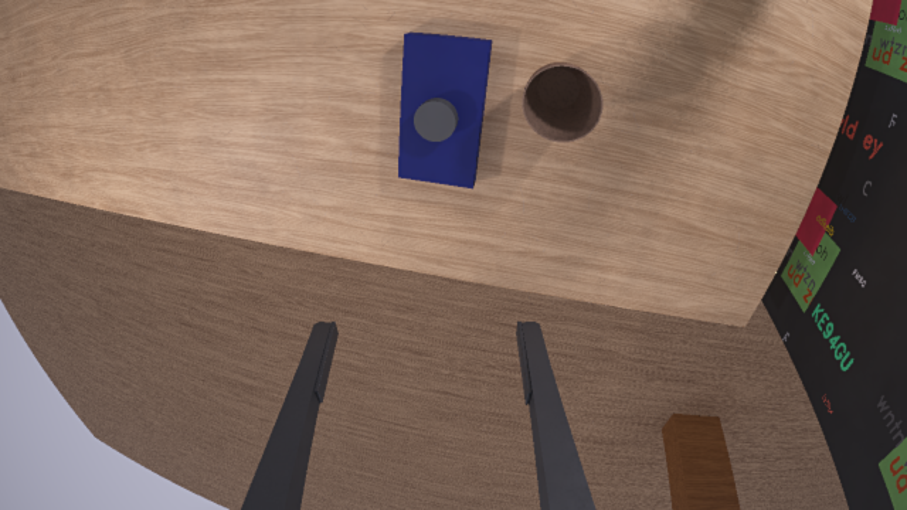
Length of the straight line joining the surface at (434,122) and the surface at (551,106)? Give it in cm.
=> about 11.3 cm
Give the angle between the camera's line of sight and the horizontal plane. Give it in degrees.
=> about 55°
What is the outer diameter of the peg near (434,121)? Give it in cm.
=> about 4.0 cm
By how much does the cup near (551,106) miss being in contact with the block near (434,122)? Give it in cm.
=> about 4.0 cm
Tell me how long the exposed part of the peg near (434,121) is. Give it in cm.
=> about 1.5 cm
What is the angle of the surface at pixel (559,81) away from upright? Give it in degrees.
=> about 90°
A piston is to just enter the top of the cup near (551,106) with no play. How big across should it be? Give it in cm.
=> about 6.3 cm
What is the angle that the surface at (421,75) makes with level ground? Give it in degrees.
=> about 0°
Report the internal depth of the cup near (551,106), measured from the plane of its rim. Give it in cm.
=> about 6.5 cm
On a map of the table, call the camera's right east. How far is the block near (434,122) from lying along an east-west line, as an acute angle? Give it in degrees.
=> about 85°
